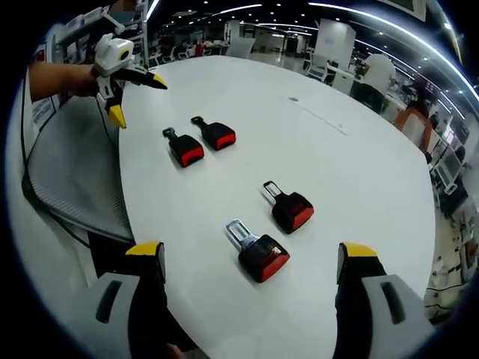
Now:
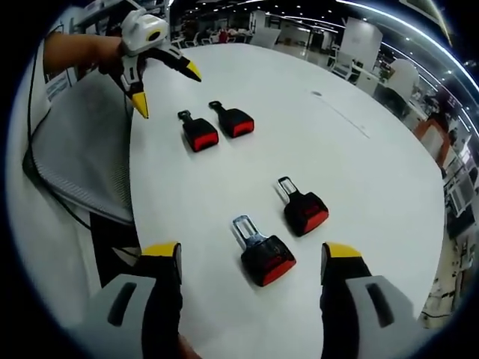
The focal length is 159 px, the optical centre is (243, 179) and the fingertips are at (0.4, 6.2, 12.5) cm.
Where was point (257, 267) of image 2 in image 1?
[254, 265]
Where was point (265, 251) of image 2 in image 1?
[259, 250]
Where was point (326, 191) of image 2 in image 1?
[310, 192]
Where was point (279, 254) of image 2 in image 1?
[273, 251]
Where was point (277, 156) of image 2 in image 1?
[260, 163]
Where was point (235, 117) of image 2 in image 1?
[217, 131]
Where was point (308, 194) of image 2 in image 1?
[292, 194]
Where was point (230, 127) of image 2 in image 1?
[214, 140]
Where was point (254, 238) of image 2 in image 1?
[247, 240]
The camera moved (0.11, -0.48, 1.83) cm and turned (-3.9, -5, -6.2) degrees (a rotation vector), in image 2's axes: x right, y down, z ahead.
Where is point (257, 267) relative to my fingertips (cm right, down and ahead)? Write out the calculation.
Match in image 1: (254, 265)
Lens distortion: large, but it has little effect on this depth
Without the rotation = (254, 265) rotated by (3.9, 5, 6.2) degrees = (259, 253)
Shift in y = 253 - 267 = -14 px
Pixels from centre = 253 - 179 = 74 px
Depth = (focal length · move down - pixels from centre · move ahead) / shift = (159 · (-0.48) - 74 · 1.83) / (-14) = (-76.32 - 135.42) / (-14) = -211.74 / (-14) = 15.1 cm
Right of the camera ≈ 1.5 cm
Down from the camera ≈ 9.5 cm
From the fingertips = (right, down, depth) - fingertips = (1.5, 9.5, 15.1) - (0.4, 6.2, 12.5) = (1.1, 3.3, 2.6) cm
Between the fingers? no
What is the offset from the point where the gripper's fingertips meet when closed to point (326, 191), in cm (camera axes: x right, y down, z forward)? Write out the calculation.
Match in image 1: (310, 192)
Lens distortion: small
Without the rotation = (310, 192) rotated by (3.9, 5, 6.2) degrees = (325, 190)
Shift in x = 325 - 326 = -1 px, too small to triangulate
Depth ≈ 24.0 cm
Right of the camera ≈ 13.9 cm
Down from the camera ≈ 2.1 cm
From the fingertips = (right, down, depth) - fingertips = (13.9, 2.1, 24.0) - (0.4, 6.2, 12.5) = (13.5, -4.1, 11.5) cm
Between the fingers? no
